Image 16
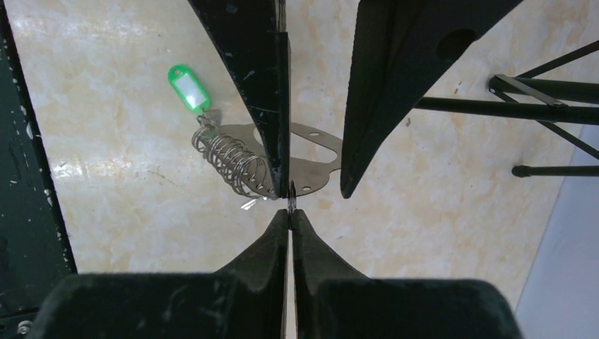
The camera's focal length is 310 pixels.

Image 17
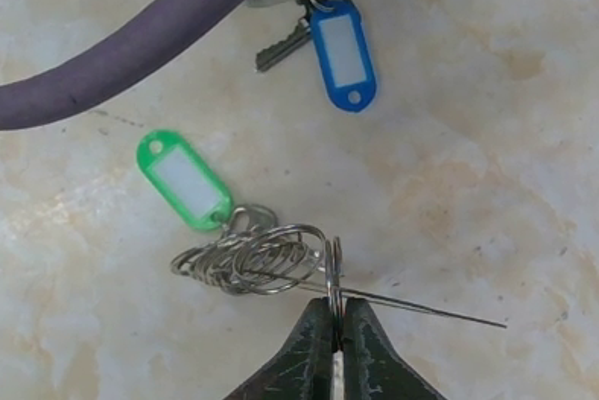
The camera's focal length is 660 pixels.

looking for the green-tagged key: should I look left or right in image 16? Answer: left
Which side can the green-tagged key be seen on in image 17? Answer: left
